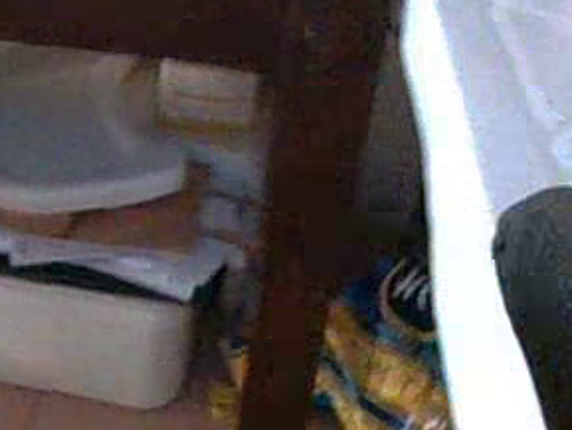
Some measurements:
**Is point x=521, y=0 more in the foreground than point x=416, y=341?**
Yep.

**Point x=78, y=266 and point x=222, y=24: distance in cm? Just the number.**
48.1

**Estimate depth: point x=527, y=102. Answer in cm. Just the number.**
30.9

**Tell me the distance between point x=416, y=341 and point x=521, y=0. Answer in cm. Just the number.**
53.8

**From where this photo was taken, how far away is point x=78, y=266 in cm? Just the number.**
88.8

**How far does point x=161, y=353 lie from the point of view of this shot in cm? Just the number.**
94.5

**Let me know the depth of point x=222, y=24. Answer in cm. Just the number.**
48.6

